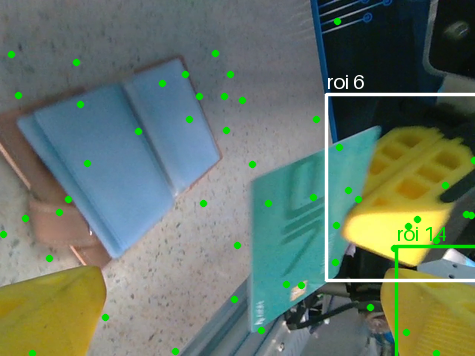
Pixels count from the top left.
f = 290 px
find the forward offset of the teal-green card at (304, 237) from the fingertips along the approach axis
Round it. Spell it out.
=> two centimetres
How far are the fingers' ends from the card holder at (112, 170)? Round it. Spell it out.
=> thirteen centimetres
